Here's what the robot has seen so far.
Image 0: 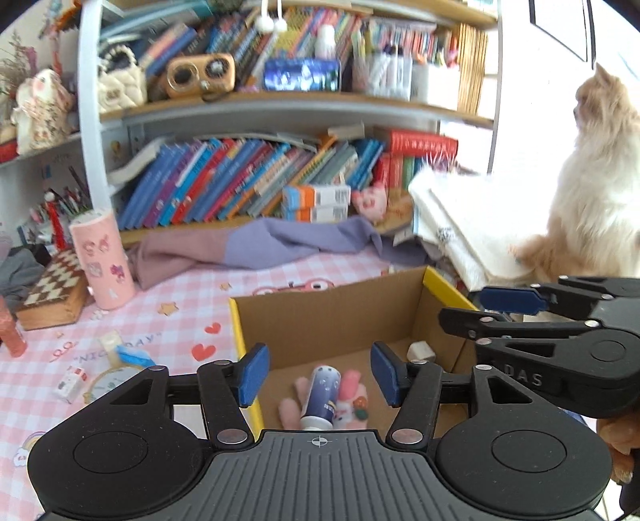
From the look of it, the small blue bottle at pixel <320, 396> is 10.9 inches from the camera.
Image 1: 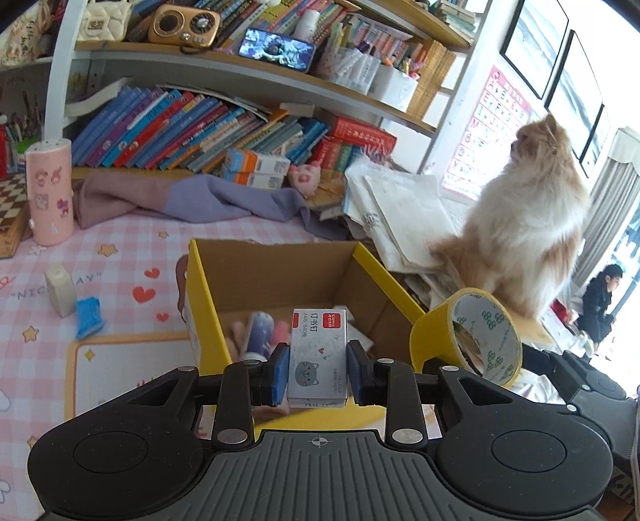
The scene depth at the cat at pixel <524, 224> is 14.5 inches.
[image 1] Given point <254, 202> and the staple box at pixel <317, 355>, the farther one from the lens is point <254, 202>.
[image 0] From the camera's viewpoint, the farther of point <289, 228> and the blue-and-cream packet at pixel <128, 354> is point <289, 228>.
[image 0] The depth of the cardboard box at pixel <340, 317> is 13.5 inches.
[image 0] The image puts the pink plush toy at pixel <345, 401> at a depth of 11.6 inches.
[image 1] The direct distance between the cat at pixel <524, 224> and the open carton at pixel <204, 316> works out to 17.4 inches.
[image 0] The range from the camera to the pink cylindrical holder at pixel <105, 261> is 15.3 inches.
